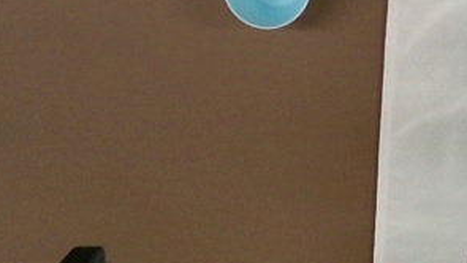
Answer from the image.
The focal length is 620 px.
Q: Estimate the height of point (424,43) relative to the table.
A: 0 millimetres
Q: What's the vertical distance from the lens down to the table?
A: 606 millimetres
